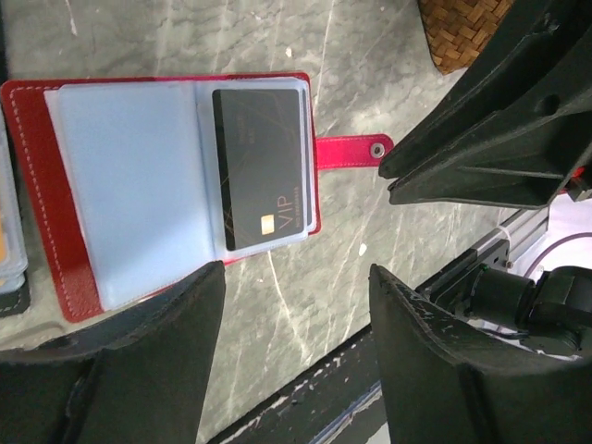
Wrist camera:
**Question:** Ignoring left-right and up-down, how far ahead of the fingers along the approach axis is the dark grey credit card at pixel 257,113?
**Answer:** ~102 millimeters.

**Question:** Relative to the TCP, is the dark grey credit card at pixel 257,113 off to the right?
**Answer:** No.

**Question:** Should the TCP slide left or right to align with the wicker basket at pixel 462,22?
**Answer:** Right.

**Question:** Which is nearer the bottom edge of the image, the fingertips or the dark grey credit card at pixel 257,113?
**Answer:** The fingertips.

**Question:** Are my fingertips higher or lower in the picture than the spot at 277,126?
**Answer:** Lower.

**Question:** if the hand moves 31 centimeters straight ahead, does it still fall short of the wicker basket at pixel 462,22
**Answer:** No.

